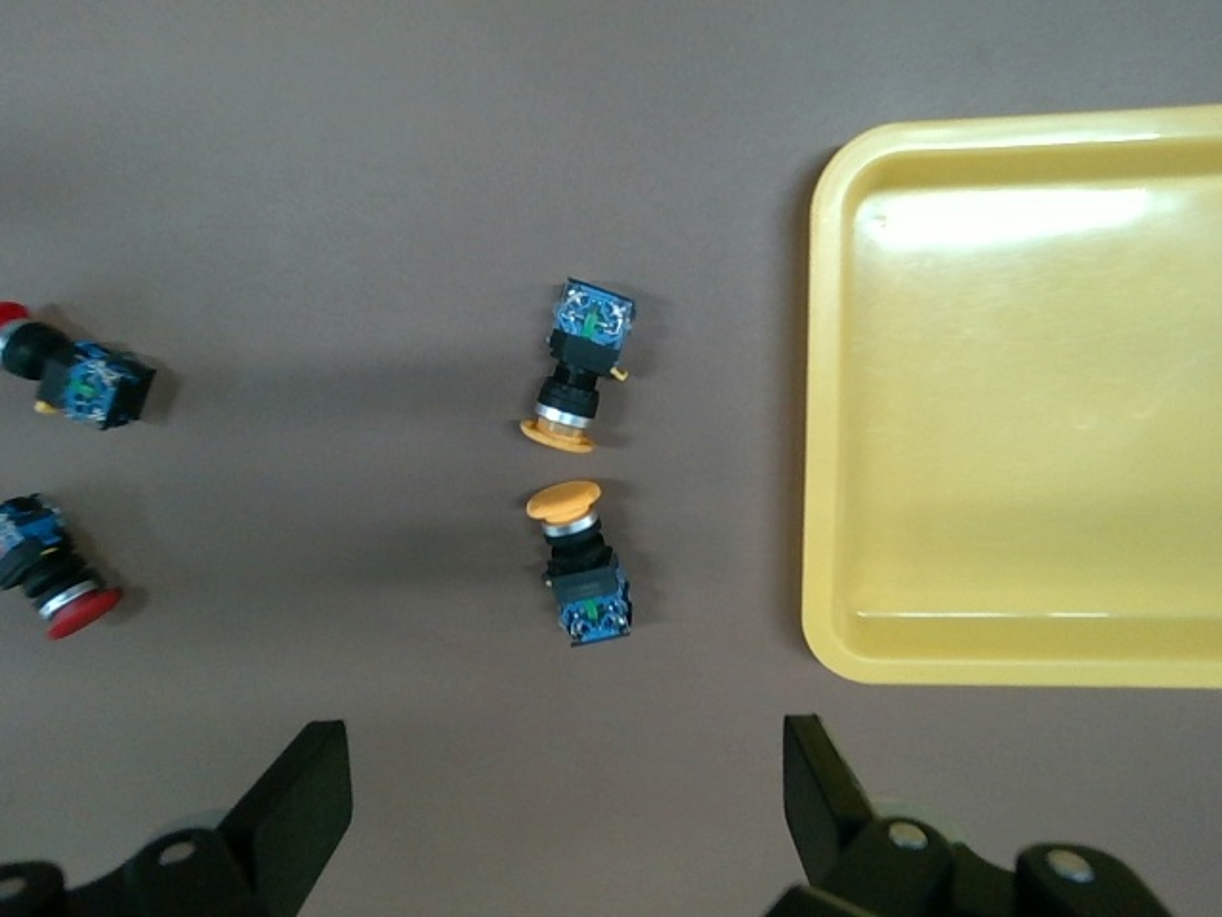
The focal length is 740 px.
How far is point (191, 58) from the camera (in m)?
0.36
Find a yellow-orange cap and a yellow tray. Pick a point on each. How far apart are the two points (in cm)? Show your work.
Yellow-orange cap: pixel (558, 505), depth ≈ 36.1 cm
Yellow tray: pixel (1016, 354), depth ≈ 35.7 cm
Offset in the image plane ≈ 23.4 cm
Depth offset = 36.1 - 35.7 = 0.4 cm
Distance = √(offset in the image plane² + depth offset²) = √(23.4² + 0.4²) = 23.4 cm
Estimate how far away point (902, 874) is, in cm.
9.6
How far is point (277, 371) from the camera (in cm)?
39.6
